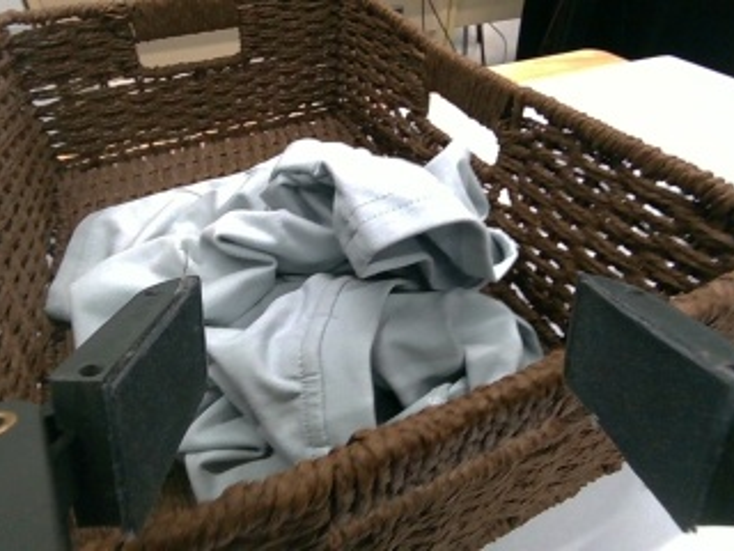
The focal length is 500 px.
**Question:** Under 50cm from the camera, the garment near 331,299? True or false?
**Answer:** True.

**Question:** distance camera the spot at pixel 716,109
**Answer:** 51.6cm.

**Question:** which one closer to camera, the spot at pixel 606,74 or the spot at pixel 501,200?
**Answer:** The spot at pixel 501,200.

